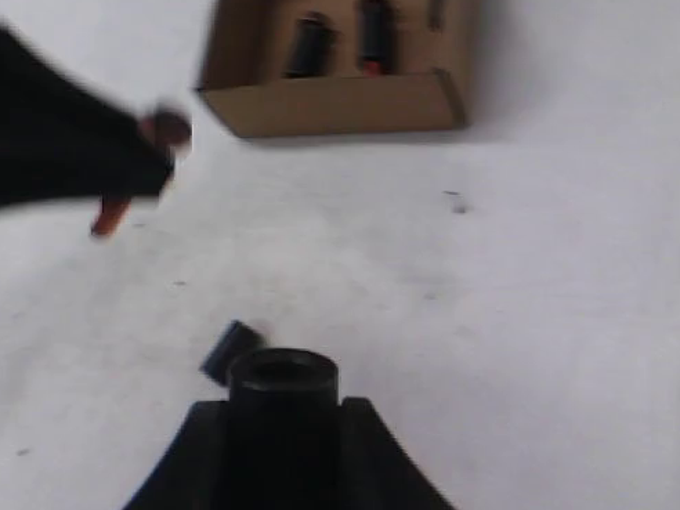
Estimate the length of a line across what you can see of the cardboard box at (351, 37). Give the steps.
Real size ≈ 16.5 cm
Endpoints: (209, 37), (471, 37)
Size in the image = 471 − 209 = 262 px
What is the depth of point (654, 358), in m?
0.275
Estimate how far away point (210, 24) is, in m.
0.440
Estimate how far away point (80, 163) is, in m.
0.237
